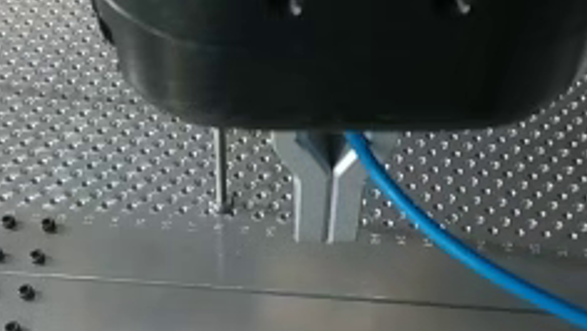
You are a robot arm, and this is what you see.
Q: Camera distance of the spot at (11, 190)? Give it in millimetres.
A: 589
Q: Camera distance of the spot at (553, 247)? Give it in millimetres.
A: 580
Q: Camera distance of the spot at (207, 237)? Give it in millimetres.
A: 568
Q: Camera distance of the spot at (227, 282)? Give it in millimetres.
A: 541
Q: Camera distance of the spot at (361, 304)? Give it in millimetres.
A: 535
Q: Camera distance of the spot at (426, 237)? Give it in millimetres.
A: 580
